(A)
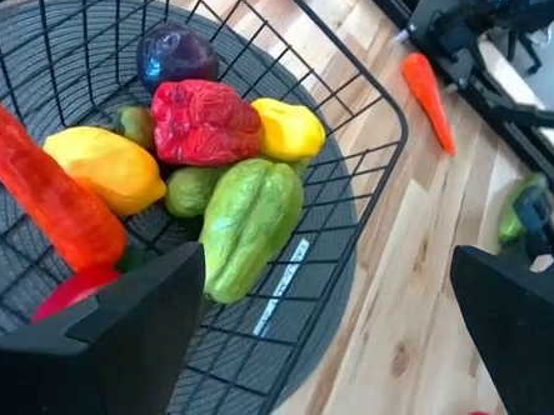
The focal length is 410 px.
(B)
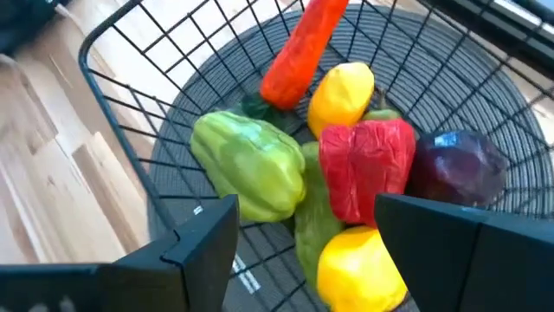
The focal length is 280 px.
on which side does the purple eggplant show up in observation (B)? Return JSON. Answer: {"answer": "right"}
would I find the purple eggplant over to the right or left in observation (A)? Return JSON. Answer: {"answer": "left"}
